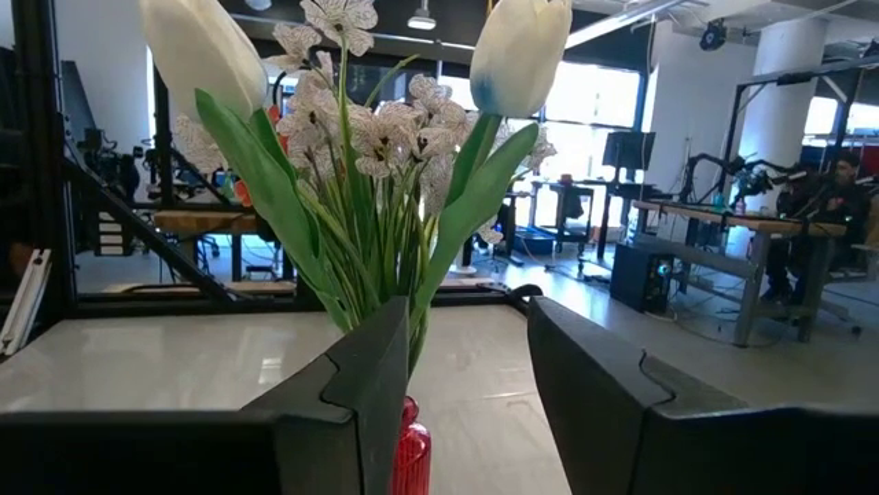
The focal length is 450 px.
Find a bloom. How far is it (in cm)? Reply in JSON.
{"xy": [519, 46], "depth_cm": 16.9}
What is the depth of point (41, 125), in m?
0.60
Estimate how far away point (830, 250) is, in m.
2.97
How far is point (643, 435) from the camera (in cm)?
6.1
